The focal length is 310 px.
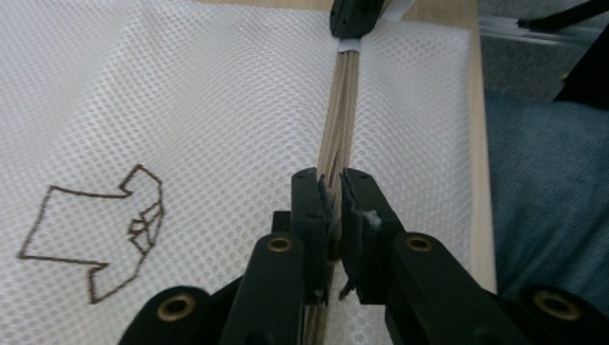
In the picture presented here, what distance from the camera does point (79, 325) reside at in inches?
5.02

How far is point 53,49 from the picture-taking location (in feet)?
0.618

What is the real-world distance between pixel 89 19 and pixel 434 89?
0.217 metres

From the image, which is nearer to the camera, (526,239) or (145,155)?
(145,155)

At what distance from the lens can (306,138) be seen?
6.26 inches

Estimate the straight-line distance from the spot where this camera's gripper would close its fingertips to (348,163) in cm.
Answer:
3.6

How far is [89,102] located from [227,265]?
12.6 cm

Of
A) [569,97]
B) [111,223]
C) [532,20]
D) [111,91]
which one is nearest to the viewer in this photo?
[111,223]

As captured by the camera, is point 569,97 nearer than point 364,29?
No

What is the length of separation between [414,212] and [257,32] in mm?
140

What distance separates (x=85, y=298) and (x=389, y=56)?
0.628ft

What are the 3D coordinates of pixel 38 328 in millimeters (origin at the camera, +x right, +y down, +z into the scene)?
(-108, 63, 126)

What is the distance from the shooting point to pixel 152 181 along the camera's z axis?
0.498 ft

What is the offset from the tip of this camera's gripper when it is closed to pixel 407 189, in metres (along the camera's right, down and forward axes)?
(0.038, 0.000, 0.030)

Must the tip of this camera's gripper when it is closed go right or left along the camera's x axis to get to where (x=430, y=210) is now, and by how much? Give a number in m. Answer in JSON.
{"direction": "right", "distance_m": 0.048}

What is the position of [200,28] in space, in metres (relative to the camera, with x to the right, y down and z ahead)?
(-0.065, -0.090, 0.194)

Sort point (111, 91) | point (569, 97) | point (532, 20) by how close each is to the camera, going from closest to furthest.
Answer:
1. point (111, 91)
2. point (569, 97)
3. point (532, 20)

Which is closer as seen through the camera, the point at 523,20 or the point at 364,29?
the point at 364,29

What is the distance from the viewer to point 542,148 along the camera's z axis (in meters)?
0.193

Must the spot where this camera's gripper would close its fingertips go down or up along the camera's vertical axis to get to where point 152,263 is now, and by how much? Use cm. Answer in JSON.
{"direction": "down", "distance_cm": 3.3}

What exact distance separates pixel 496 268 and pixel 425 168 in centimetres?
11.0

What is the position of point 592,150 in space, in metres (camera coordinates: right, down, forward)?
(0.178, -0.014, 0.192)

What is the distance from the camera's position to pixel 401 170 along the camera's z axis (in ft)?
0.484

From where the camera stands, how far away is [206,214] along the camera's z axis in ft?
0.473

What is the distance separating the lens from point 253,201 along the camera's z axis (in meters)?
0.143

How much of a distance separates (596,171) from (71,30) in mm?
337

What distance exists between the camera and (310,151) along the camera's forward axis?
0.155 m
